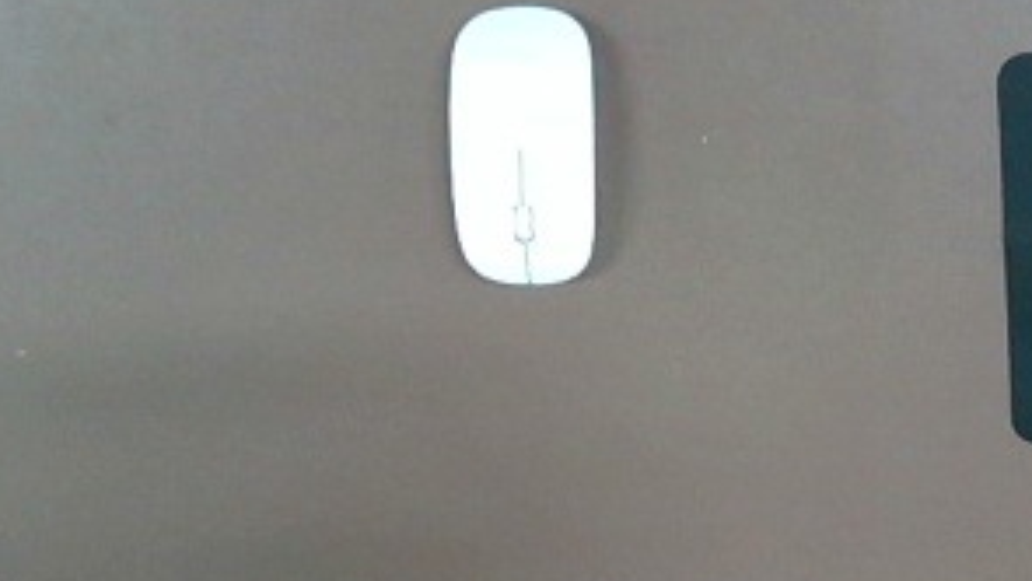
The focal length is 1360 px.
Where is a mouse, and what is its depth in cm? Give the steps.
Position in the image: (526, 141)
Endpoints: (522, 8), (522, 285)
Apparent span = 285 - 8 = 277 px
Real span ≈ 11.1 cm
Distance from the camera = focal length * real span / apparent span = 1360 * 11.1 / 277 = 54.5 cm
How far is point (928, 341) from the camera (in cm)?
56.6
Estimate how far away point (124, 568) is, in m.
0.589
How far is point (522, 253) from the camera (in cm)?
55.5
